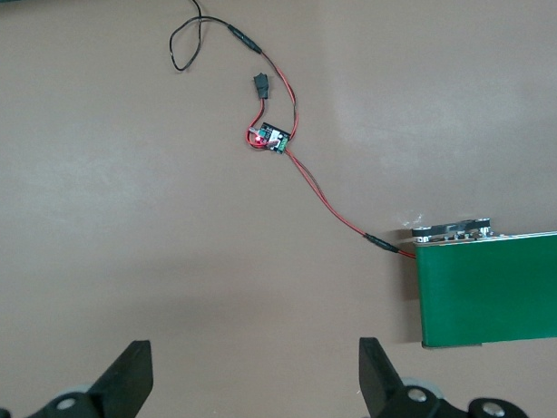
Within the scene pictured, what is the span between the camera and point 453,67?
550 mm

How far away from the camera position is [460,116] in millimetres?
553

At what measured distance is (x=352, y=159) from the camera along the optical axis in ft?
1.863

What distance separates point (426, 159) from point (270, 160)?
0.250 metres

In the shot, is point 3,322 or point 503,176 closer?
point 503,176

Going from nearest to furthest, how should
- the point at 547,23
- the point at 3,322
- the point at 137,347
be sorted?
the point at 137,347
the point at 547,23
the point at 3,322

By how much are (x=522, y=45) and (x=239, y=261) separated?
1.838ft

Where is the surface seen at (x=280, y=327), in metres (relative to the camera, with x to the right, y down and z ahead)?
(0.004, 0.200, 0.588)

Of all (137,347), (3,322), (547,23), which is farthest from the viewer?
(3,322)

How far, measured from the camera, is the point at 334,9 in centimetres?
55.8

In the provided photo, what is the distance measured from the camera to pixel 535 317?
0.490 m

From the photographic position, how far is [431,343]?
506 millimetres

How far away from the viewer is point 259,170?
57.8cm

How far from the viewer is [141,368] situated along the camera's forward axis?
0.139 meters

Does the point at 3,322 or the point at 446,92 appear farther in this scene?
the point at 3,322

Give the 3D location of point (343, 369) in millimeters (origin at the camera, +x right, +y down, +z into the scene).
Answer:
(109, 271, 586)

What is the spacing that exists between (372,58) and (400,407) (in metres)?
0.558

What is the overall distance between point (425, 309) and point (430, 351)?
11.9 centimetres

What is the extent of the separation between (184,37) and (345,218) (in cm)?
39.6

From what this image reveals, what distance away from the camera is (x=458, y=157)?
1.826 feet

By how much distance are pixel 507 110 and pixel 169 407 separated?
0.751 meters

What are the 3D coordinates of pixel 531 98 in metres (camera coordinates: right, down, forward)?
(0.394, -0.173, 0.545)

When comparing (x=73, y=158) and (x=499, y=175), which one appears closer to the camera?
(x=499, y=175)
